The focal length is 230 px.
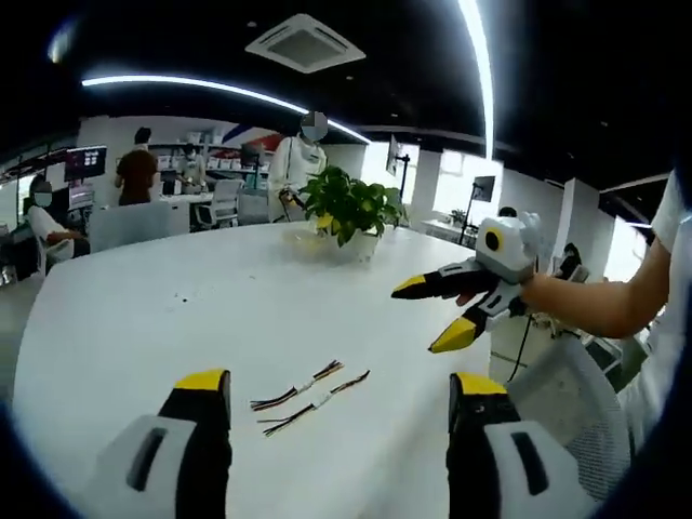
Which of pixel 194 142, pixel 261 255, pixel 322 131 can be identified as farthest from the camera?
pixel 194 142

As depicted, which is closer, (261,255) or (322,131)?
(261,255)

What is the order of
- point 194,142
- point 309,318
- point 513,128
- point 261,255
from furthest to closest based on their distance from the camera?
point 194,142
point 513,128
point 261,255
point 309,318

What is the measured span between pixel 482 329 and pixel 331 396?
0.210 meters

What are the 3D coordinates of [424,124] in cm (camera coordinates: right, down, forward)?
(179.0, -317.5, 409.5)

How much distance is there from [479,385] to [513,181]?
228.67 inches

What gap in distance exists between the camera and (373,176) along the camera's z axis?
217.97 inches

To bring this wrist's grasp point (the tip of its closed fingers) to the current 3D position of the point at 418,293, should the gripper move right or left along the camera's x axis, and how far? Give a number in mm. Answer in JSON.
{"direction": "right", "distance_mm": 95}

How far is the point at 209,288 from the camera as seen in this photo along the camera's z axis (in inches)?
19.04

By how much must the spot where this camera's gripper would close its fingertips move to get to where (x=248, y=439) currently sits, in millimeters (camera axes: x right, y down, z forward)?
(-104, 141, 63)

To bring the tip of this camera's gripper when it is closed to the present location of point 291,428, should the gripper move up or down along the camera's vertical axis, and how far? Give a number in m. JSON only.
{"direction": "down", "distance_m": 0.138}

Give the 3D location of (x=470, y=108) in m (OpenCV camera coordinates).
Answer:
(2.157, -2.705, 2.700)

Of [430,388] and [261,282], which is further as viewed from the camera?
[261,282]

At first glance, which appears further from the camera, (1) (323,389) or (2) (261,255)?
(2) (261,255)

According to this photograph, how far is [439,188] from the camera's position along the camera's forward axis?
4.873 m

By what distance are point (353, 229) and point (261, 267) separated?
318mm

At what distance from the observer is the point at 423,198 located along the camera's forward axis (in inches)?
201.17

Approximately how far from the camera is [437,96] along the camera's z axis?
2696 millimetres

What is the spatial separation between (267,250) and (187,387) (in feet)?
2.550

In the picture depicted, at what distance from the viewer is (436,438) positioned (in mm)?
216

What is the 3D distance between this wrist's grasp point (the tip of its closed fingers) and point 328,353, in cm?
25.6

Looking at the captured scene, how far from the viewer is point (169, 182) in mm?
3656

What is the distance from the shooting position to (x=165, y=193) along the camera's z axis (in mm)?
3666

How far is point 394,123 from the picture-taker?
445.8cm

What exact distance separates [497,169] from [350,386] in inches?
227.09

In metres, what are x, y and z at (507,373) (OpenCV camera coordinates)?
(1.313, 0.837, 1.332)

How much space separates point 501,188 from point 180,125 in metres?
7.508
